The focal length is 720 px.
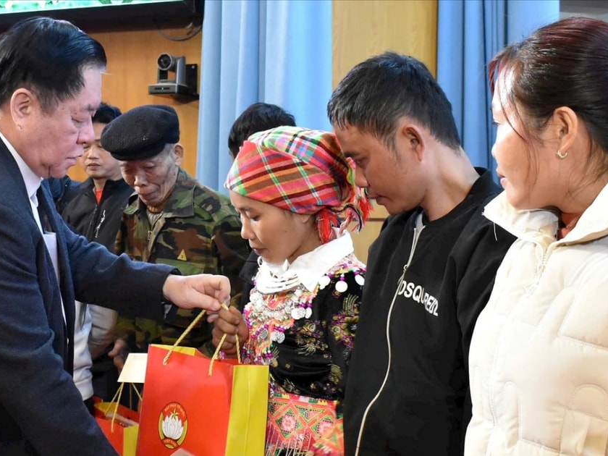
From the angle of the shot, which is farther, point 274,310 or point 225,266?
point 225,266

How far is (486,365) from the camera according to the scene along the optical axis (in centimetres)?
110

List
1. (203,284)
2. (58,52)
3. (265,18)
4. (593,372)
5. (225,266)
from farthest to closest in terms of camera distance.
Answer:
(265,18)
(225,266)
(203,284)
(58,52)
(593,372)

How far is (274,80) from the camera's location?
300 centimetres

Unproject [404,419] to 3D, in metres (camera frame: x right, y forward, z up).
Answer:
(0.19, 1.36, -0.36)

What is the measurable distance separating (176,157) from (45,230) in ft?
3.24

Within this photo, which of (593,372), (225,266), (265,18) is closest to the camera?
(593,372)

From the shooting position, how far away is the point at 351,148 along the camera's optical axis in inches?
61.7

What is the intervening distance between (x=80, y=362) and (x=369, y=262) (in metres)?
0.90

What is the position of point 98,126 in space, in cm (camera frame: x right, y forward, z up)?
(-95, 333, 47)

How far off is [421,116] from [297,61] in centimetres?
152

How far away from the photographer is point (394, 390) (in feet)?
4.58

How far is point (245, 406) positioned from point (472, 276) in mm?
605

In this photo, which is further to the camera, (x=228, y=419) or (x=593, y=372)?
(x=228, y=419)

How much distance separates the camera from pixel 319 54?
297 centimetres

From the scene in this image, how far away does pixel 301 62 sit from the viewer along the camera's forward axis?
296 centimetres

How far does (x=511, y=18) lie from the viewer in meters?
2.69

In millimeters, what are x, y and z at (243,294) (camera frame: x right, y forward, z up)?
(-179, 2132, -196)

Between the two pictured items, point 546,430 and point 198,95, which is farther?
point 198,95

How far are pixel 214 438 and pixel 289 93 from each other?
1.71 meters

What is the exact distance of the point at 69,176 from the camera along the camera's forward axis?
3968 millimetres

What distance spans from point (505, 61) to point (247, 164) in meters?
0.81

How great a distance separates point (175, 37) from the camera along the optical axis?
3727 mm
